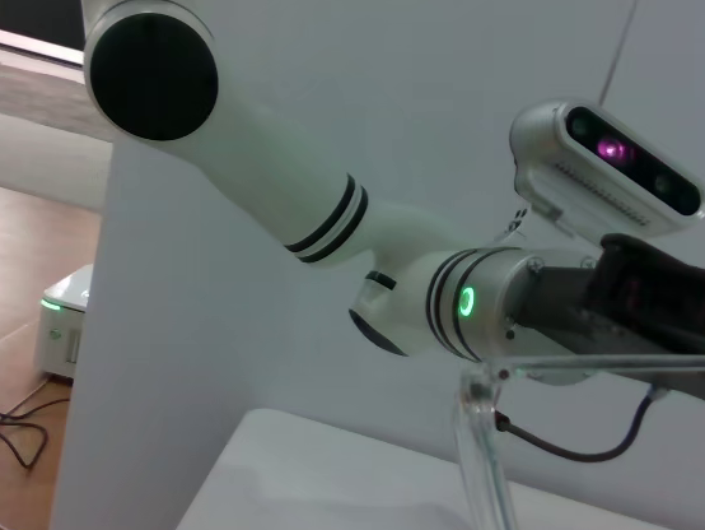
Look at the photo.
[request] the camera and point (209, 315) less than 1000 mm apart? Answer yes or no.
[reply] Yes.
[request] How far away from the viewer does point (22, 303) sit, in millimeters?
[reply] 2209 mm.
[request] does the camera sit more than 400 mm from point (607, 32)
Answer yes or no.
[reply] Yes.
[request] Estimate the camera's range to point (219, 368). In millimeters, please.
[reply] 711 mm.
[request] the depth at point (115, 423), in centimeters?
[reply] 73.3 cm.
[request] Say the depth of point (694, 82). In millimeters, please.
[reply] 630 mm.
